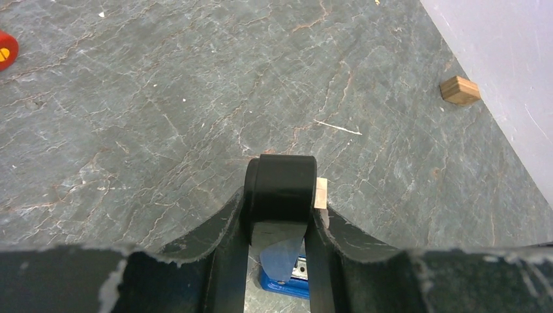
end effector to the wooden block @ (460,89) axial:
0.278 meters
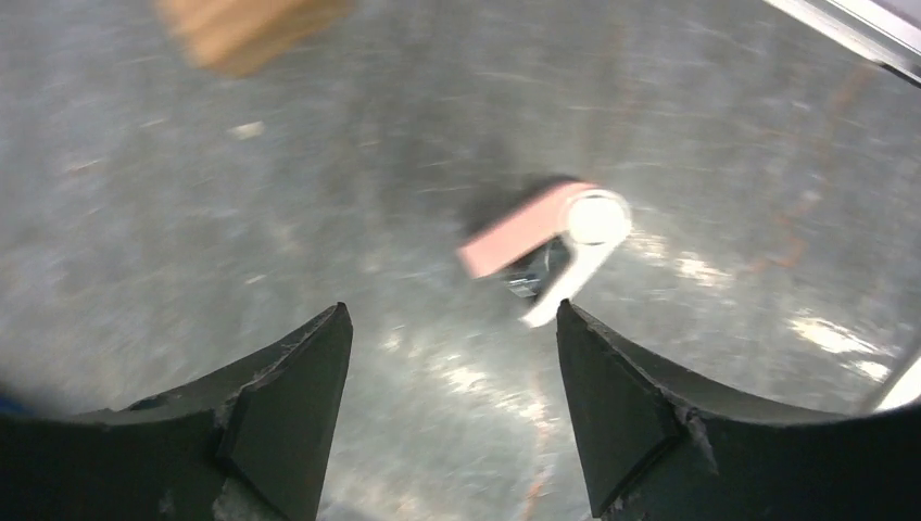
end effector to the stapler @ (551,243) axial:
0.060 meters
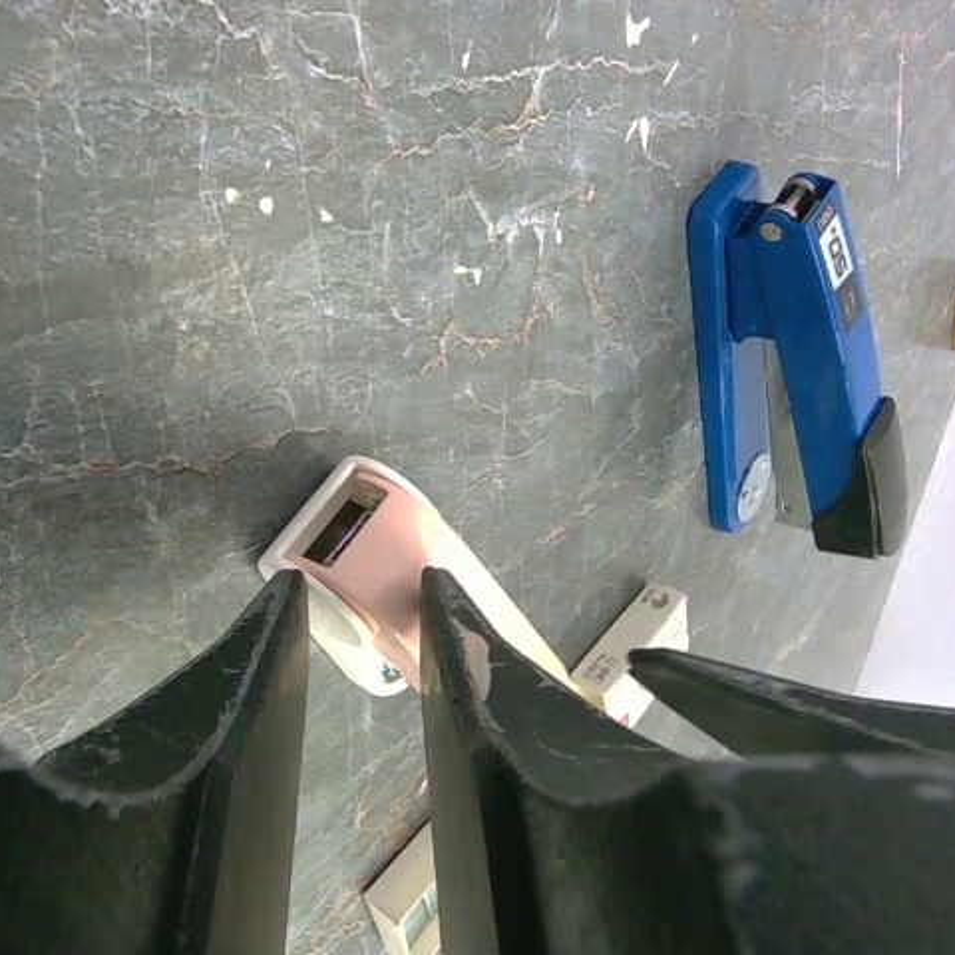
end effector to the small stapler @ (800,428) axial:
0.110 meters
